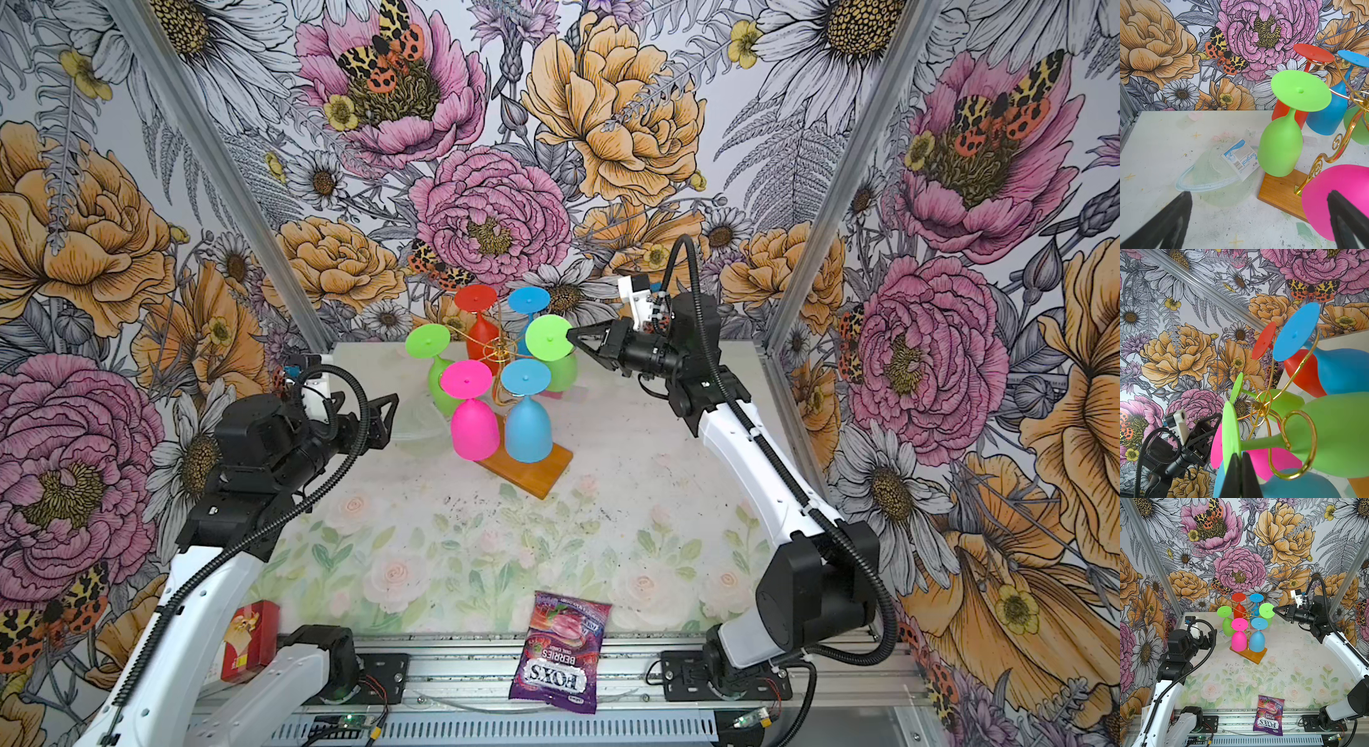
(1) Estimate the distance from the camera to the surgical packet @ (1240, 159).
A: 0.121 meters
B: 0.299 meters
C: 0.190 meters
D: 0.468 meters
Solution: D
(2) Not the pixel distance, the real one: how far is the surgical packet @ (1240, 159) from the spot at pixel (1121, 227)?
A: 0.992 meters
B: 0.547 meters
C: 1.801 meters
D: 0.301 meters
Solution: D
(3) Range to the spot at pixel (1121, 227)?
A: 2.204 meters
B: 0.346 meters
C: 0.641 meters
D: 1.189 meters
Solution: B
